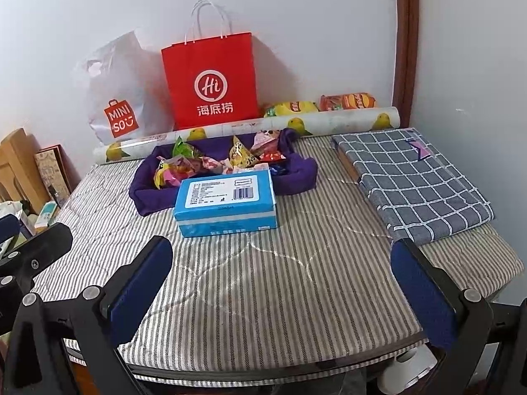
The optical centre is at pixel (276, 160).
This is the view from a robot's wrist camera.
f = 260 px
**Question:** Using the camera axes x right, y down, z forward, what are the x, y, z coordinates of the blue tissue pack in cm?
**Answer:** (-7.8, 5.8, 36.8)

